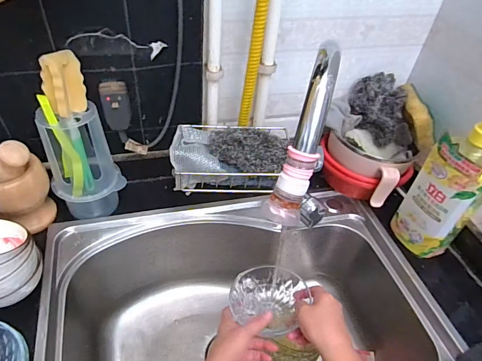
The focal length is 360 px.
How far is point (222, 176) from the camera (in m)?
0.51
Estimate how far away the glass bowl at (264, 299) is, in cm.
56.5
